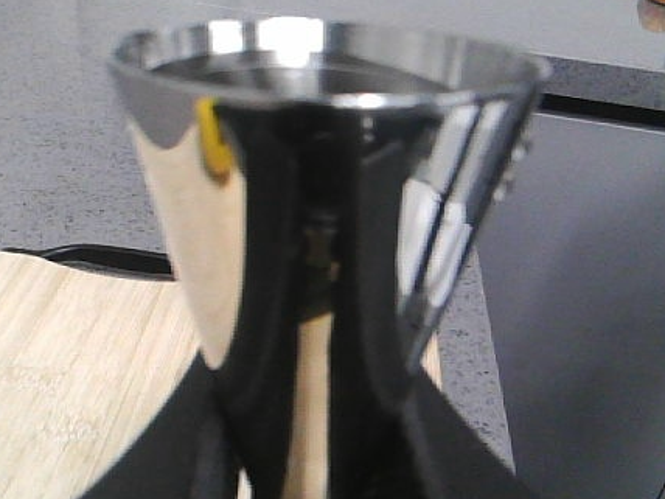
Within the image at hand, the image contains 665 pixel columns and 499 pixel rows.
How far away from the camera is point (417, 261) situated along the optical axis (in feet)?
0.24

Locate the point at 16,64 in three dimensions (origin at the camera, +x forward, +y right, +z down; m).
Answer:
(0.549, -0.232, -0.136)

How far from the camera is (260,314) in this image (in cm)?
7.4

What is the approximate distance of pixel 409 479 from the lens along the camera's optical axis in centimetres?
8.0

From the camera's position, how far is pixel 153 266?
364 millimetres

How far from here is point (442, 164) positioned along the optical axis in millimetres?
67

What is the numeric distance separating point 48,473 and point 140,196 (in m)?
0.20

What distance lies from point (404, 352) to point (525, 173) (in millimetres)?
764

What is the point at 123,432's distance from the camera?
0.871ft

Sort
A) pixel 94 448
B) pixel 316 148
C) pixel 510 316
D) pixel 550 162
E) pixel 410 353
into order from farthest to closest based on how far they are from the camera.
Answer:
pixel 510 316 > pixel 550 162 > pixel 94 448 > pixel 410 353 > pixel 316 148

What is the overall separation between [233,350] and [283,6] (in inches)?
28.41

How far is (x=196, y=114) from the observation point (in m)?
0.06

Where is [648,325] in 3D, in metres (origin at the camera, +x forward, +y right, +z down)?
(0.906, 0.360, 0.085)

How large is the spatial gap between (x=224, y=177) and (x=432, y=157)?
0.71 inches

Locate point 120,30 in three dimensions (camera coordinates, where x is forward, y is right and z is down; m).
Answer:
(0.639, -0.182, -0.188)

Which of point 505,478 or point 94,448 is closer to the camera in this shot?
point 505,478

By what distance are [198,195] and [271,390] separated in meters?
0.02

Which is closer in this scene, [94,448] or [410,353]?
[410,353]

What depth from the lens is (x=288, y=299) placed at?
0.07m

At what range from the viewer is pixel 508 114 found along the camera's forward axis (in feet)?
0.23

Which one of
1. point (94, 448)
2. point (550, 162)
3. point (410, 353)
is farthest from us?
point (550, 162)

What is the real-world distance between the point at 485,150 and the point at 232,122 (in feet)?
0.08

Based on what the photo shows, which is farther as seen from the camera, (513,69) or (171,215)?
(513,69)
